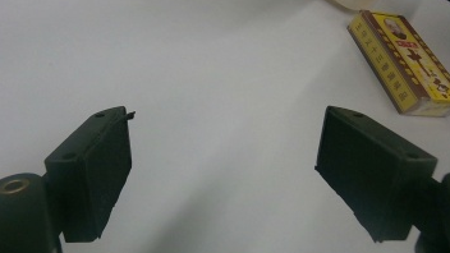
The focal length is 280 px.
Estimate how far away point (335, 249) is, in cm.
15.9
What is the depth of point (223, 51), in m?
0.229
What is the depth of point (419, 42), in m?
0.278
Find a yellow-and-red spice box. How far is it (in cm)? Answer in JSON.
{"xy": [426, 93], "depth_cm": 23.2}
